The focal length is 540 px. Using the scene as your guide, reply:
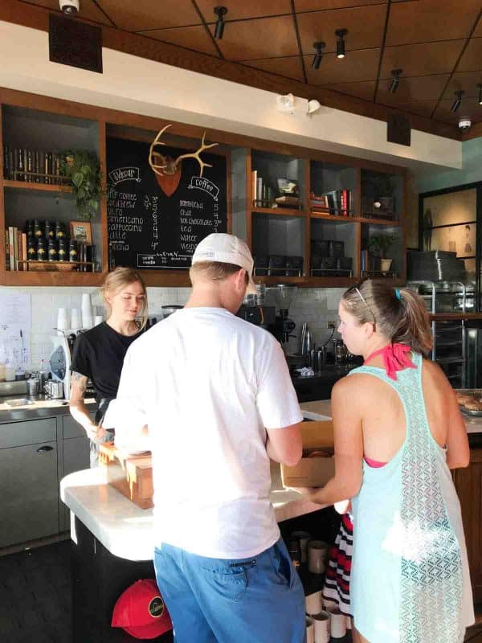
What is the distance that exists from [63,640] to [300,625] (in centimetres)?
173

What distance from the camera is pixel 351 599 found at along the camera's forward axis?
64.1 inches

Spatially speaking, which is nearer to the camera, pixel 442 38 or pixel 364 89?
pixel 442 38

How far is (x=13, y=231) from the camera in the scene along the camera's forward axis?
11.9 ft

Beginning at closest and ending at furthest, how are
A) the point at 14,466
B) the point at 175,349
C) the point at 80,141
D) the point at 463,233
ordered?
the point at 175,349 → the point at 14,466 → the point at 80,141 → the point at 463,233

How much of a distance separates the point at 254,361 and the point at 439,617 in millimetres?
945

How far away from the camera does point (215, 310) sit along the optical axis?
4.38 feet

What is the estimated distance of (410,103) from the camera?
5.13 meters

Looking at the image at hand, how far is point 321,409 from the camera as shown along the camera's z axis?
3.05 meters

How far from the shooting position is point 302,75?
4.45 m

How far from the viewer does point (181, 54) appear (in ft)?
12.8

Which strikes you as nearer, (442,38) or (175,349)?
(175,349)

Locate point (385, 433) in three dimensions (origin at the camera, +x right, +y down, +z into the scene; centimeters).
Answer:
(40, 31, 150)

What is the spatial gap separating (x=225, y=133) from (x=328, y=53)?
3.26 feet

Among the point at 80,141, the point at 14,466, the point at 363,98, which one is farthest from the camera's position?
the point at 363,98

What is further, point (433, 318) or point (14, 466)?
point (433, 318)

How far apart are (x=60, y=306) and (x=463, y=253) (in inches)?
171

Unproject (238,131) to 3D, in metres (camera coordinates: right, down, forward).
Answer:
(-0.02, -1.57, 4.44)

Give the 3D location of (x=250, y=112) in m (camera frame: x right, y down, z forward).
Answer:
(0.07, -1.66, 4.28)

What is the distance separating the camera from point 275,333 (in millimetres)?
4949

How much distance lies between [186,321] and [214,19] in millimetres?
2959

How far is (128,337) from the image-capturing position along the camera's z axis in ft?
9.16

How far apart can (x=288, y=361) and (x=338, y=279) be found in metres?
0.95
